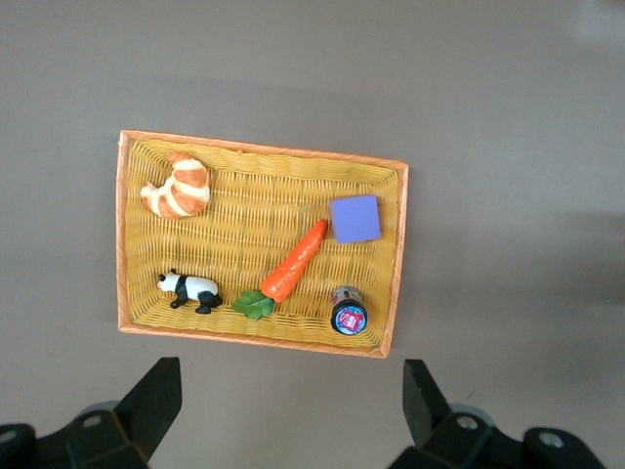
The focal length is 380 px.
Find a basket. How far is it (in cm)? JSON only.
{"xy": [270, 191], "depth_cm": 57.5}
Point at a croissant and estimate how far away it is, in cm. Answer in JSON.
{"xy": [183, 195], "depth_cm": 52.3}
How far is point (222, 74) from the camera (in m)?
0.555
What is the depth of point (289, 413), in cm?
62.6
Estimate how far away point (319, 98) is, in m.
0.562
